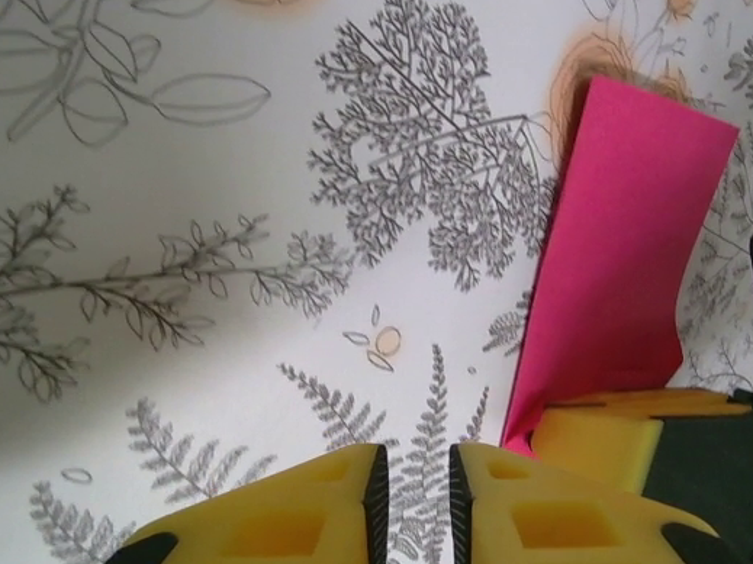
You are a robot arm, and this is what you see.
the paper @ x=621, y=245 along-axis offset from the jaw tips (m) = 0.10
the paper @ x=621, y=245 lateral offset from the jaws (m; count right as positive) = 0.07
